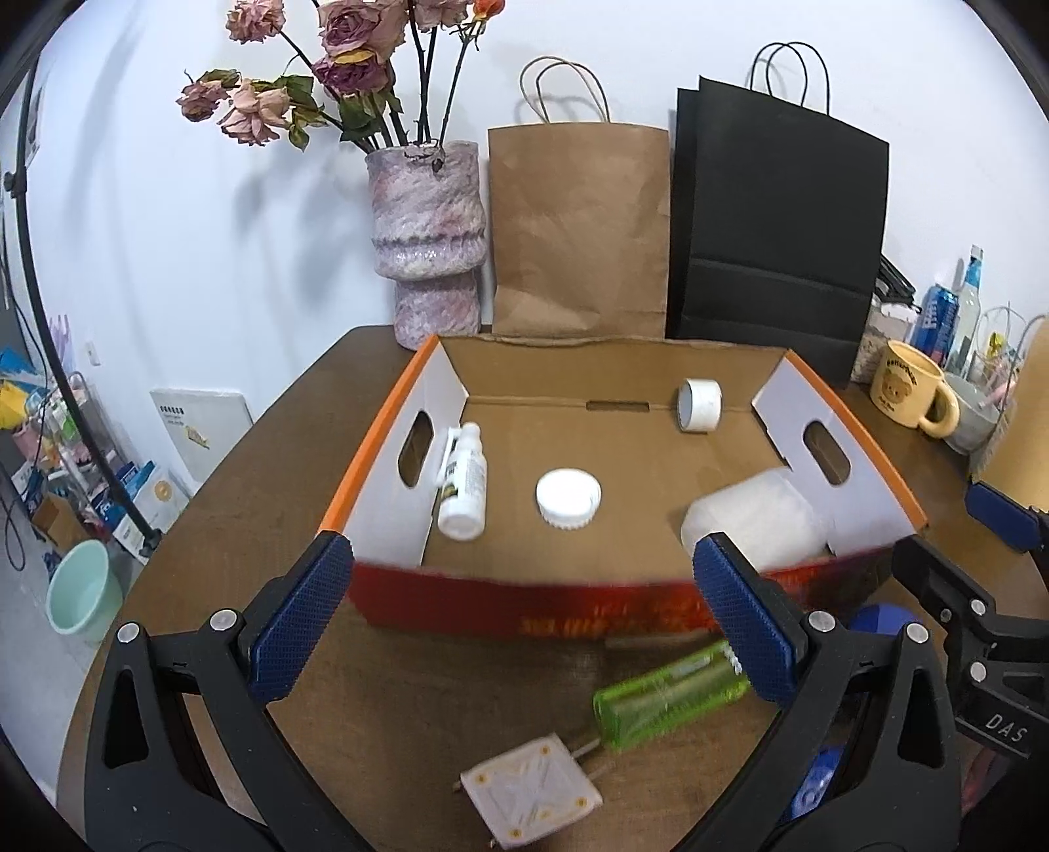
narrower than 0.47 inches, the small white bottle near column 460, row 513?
No
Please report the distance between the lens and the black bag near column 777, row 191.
About 30 centimeters
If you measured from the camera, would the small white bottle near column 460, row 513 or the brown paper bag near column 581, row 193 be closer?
The small white bottle
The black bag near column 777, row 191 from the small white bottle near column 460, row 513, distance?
About 42 centimeters
